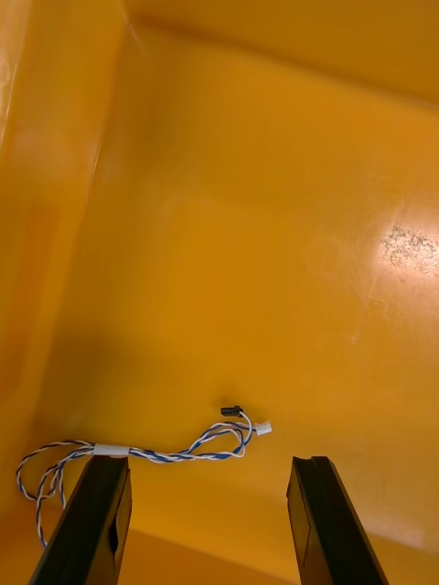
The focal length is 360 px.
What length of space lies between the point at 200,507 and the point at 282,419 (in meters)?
0.07

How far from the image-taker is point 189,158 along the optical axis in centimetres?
18.1

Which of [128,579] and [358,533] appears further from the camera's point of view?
[128,579]

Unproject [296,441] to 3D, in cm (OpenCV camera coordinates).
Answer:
(4.6, 8.1, 19.5)

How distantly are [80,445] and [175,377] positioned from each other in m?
0.07

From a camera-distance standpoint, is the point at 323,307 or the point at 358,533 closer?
the point at 358,533

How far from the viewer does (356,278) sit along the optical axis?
0.18 meters

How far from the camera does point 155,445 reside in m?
0.20

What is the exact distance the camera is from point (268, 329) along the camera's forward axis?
7.41 inches

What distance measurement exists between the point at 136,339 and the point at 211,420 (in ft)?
0.20

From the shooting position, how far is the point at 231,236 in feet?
0.60

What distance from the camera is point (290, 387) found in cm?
19.1

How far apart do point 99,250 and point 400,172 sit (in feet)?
0.51

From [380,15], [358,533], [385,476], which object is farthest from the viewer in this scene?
[385,476]

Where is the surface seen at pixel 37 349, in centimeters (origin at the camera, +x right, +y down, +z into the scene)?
(-9.2, 3.1, 19.1)

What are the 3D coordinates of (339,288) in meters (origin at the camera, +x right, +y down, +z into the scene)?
(0.065, -0.002, 0.183)

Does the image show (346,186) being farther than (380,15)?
Yes

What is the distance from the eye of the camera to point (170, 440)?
0.658 ft

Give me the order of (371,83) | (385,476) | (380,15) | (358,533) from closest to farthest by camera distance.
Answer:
(358,533), (380,15), (371,83), (385,476)

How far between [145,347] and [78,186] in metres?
0.09

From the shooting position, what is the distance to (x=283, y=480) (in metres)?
0.20

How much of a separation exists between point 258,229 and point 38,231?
10.3 cm

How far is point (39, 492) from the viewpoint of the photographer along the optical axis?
0.21 metres
